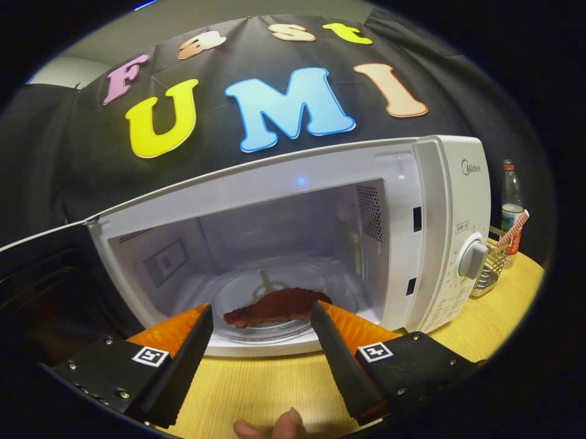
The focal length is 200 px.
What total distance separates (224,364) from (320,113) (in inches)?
25.06

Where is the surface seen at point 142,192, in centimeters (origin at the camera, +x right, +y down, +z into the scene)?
(-45.8, -10.4, 48.5)

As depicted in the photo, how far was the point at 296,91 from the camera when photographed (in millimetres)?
470

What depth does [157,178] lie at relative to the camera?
48.8 centimetres

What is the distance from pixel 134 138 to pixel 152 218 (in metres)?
0.617

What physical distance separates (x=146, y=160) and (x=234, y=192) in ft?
1.879

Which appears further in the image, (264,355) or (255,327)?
(255,327)

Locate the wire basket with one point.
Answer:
[488, 274]

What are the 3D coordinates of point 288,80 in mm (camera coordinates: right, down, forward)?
(9, -483, 466)

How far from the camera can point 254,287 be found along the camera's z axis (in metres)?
0.299

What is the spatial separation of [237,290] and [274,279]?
0.211 ft

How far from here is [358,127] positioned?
1.565 feet

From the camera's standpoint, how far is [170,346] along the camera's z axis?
0.068 meters

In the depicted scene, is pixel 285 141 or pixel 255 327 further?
pixel 285 141

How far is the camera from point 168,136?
0.477 meters

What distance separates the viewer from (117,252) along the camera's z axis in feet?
0.464

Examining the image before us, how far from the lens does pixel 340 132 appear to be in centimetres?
48.3

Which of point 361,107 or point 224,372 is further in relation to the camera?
point 361,107
